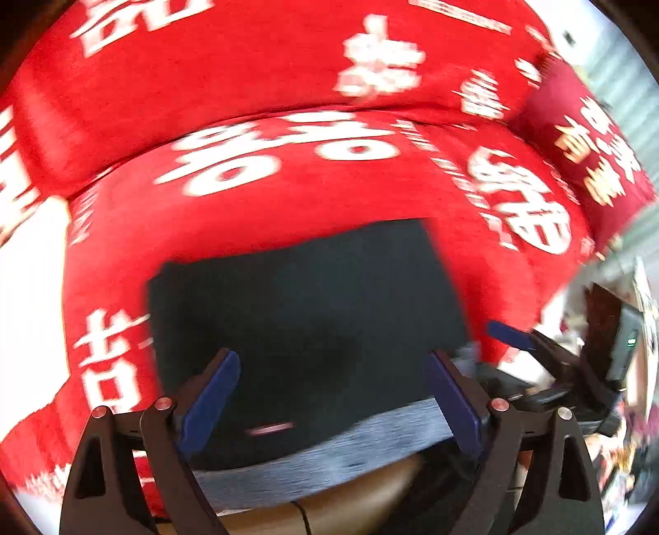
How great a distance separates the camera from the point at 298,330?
0.683ft

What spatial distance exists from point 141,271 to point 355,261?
0.239m

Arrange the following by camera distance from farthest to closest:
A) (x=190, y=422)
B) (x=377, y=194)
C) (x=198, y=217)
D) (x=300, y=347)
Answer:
(x=377, y=194)
(x=198, y=217)
(x=300, y=347)
(x=190, y=422)

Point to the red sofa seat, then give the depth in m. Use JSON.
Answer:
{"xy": [288, 198], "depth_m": 0.299}

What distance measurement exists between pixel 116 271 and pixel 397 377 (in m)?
0.330

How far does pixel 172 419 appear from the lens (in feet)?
0.203

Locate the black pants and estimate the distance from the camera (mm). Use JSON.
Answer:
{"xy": [313, 313], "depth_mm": 216}

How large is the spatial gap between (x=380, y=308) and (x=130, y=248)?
30.0 centimetres

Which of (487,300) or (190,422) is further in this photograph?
(487,300)

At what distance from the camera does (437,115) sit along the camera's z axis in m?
0.470

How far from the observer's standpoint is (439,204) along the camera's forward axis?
0.344m

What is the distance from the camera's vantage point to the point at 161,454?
4.5cm

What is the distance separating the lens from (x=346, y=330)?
8.52 inches

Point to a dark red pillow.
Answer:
[589,136]

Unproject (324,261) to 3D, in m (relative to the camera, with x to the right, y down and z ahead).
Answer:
(-0.006, -0.017, 0.234)

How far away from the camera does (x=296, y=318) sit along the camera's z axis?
0.694 feet

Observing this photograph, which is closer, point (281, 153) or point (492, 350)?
point (492, 350)

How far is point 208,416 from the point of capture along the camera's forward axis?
7.6 cm

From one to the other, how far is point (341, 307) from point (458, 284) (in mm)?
171

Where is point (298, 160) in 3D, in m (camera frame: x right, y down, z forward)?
(-0.047, -0.172, 0.334)
